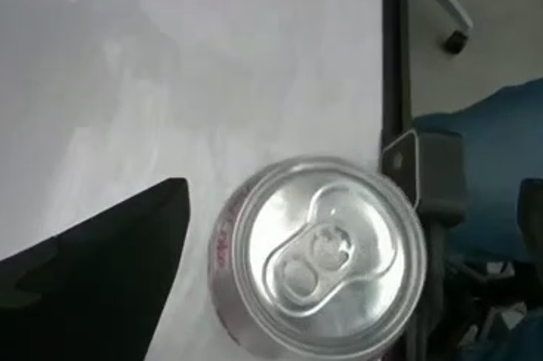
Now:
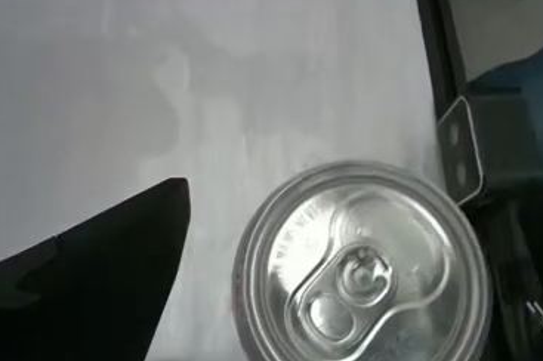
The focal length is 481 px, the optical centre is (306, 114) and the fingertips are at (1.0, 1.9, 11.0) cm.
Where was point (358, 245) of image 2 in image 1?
[330, 224]
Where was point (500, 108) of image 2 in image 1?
[443, 147]
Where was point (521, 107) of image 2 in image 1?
[459, 149]
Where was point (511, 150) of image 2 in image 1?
[445, 182]
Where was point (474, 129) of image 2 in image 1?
[418, 158]
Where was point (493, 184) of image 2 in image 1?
[424, 207]
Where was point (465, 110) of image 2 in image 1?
[413, 141]
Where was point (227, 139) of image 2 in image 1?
[168, 129]
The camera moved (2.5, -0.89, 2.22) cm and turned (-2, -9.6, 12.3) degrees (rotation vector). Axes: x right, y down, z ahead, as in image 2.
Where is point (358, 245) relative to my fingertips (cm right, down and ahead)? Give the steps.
Match in image 1: (330, 224)
Lens distortion: small
With the camera's turn undone = (330, 224) rotated by (2, 9.6, -12.3) degrees = (433, 193)
Shift in x = 433 - 358 = 75 px
Pixels from centre = 433 - 306 = 127 px
Depth = (focal length × move right - pixels from centre × move ahead) / shift = (481 × 2.5 - 127 × 2.22) / 75 = (1202.5 - 281.94) / 75 = 920.56 / 75 = 12.3 cm
Right of the camera = (x - centre x) × depth / focal length = (358 - 306) × 12.3 / 481 = 1.3 cm
Down from the camera = (y - centre y) × depth / focal length = (245 - 114) × 12.3 / 481 = 3.3 cm
Offset = (right, down, depth) - fingertips = (1.3, 3.3, 12.3) - (1.0, 1.9, 11.0) = (0.3, 1.4, 1.3) cm
Would closing now pinch that exact spot? maybe
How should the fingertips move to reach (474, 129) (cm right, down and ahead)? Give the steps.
Match in image 1: (418, 158)
Lens distortion: small
With the camera's turn undone = (418, 158) rotated by (2, 9.6, -12.3) degrees = (512, 108)
Shift in x = 512 - 474 = 38 px
Pixels from centre = 512 - 306 = 206 px
Depth = (focal length × move right - pixels from centre × move ahead) / shift = (481 × 2.5 - 206 × 2.22) / 38 = (1202.5 - 457.32) / 38 = 745.18 / 38 = 19.6 cm
Right of the camera = (x - centre x) × depth / focal length = (474 - 306) × 19.6 / 481 = 6.8 cm
Down from the camera = (y - centre y) × depth / focal length = (129 - 114) × 19.6 / 481 = 0.6 cm
Offset = (right, down, depth) - fingertips = (6.8, 0.6, 19.6) - (1.0, 1.9, 11.0) = (5.8, -1.3, 8.6) cm
Would closing now pinch that exact spot? no
